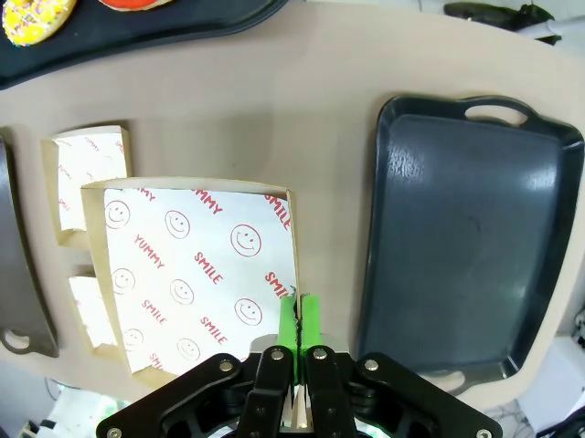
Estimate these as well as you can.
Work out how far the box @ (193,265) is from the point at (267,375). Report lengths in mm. 81 millimeters
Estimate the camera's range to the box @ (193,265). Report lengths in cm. 16.1 centimeters
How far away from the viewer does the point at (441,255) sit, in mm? 370 millimeters
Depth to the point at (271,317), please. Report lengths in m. 0.172 meters
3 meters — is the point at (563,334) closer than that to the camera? Yes
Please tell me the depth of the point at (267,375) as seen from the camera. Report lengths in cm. 9.8 centimeters
